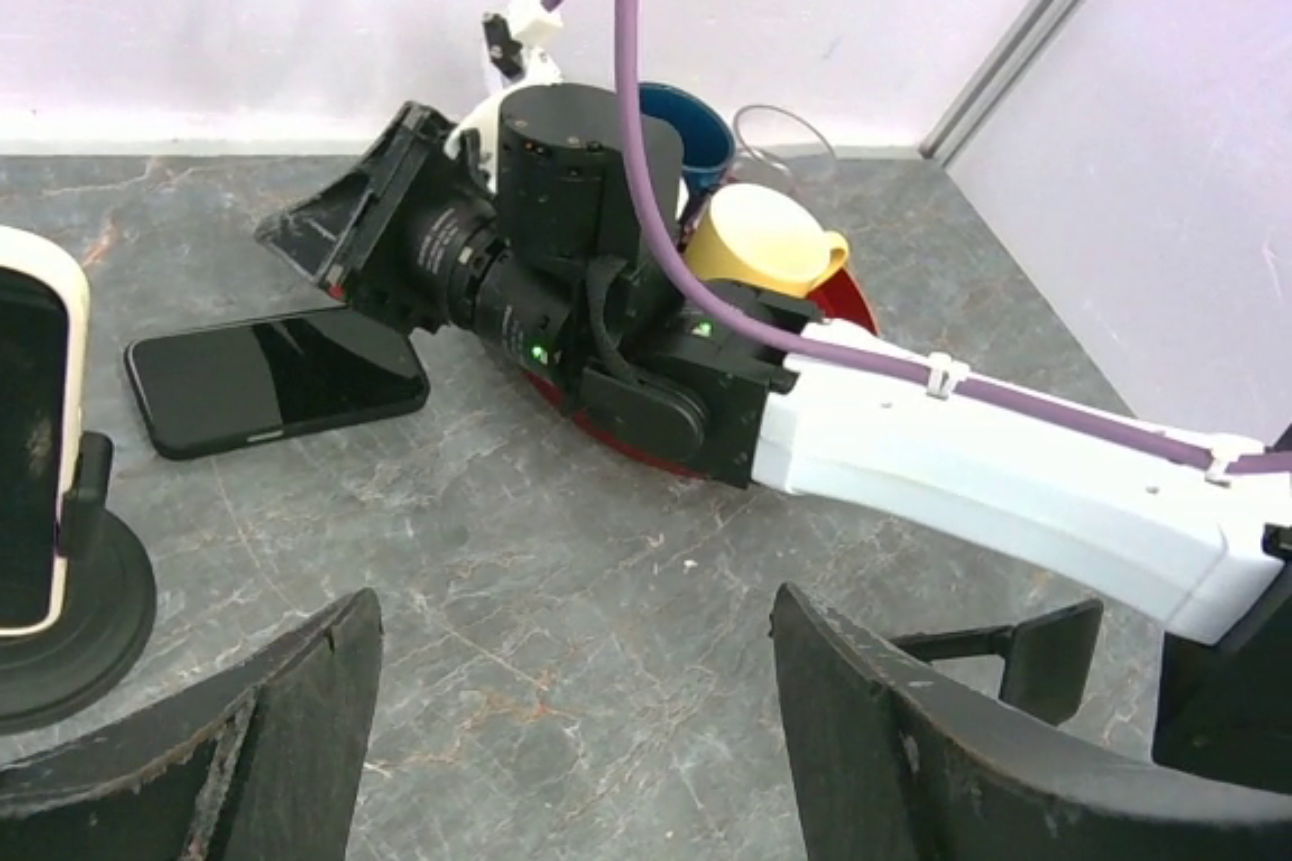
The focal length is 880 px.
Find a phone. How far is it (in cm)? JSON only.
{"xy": [227, 386], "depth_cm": 46.3}
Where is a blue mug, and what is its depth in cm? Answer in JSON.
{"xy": [705, 133], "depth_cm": 61.7}
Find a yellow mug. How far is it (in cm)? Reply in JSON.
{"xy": [757, 238], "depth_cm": 52.6}
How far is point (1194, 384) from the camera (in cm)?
75.0
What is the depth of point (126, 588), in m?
0.389
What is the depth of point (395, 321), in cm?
43.7
